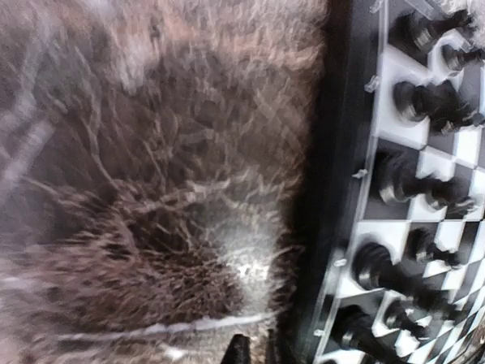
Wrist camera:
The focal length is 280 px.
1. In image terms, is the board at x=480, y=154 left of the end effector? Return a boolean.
False
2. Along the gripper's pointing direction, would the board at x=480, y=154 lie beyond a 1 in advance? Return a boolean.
True
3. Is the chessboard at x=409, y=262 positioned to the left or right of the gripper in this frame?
Right
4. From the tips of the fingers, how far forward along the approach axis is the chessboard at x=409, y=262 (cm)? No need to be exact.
Approx. 3 cm
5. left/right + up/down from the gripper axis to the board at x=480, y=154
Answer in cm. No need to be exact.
13 cm to the right; 6 cm up
